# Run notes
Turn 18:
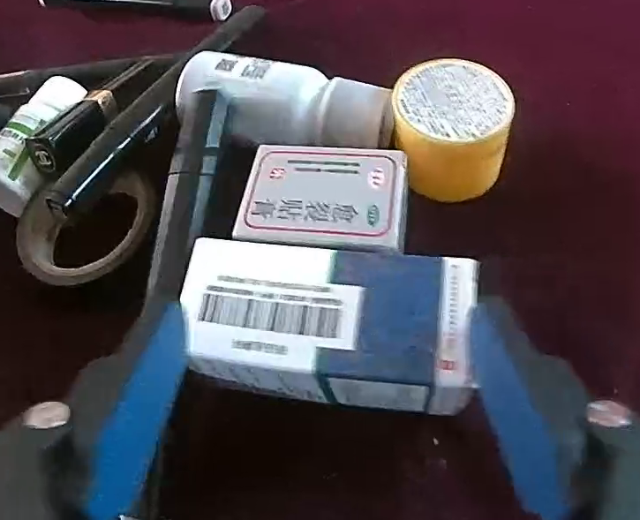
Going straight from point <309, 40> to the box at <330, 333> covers 161 millimeters.
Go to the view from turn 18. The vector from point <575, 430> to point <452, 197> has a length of 120 millimeters.
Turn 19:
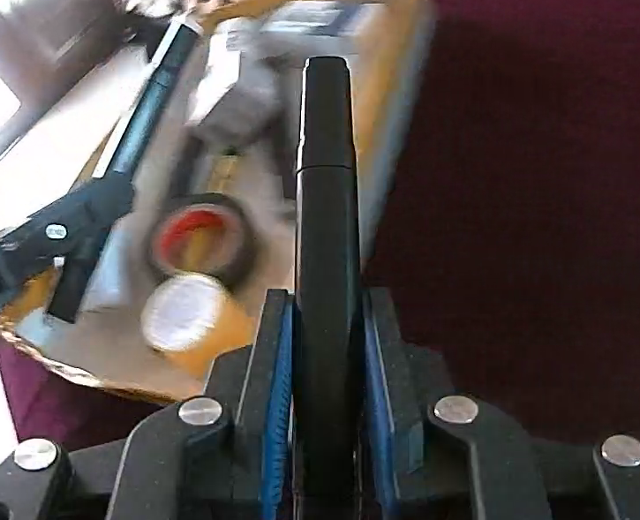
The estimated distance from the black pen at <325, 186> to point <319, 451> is 61 millimeters.
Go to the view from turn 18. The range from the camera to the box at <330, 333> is 133 millimeters.
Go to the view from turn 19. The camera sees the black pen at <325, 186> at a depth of 128 millimeters.
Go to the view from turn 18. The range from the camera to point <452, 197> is 183 millimeters.
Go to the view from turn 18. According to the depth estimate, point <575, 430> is 73 millimeters from the camera.
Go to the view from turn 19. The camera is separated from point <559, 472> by 72 millimeters.
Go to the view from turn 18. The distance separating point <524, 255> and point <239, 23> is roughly 160 millimeters.
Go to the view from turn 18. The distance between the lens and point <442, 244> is 179 millimeters.
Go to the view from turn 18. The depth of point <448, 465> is 143 millimeters.
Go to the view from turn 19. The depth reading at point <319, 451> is 105 millimeters.
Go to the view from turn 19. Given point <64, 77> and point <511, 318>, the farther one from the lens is point <64, 77>.
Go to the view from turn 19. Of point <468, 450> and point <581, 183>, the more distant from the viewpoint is point <581, 183>.
